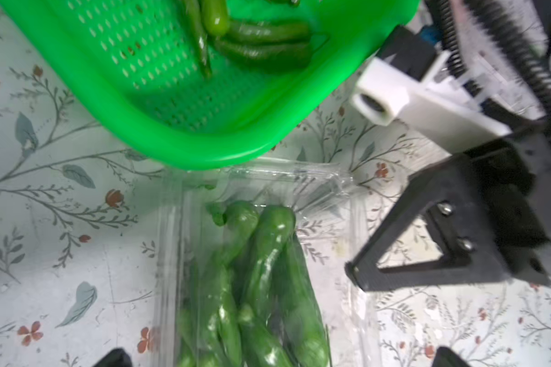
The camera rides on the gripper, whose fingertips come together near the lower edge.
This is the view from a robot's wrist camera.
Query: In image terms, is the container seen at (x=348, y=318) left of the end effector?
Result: No.
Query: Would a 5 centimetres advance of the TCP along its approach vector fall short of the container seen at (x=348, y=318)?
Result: Yes.
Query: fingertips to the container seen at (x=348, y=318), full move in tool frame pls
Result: Right by 6.1 centimetres, down by 12.6 centimetres and forward by 12.8 centimetres.
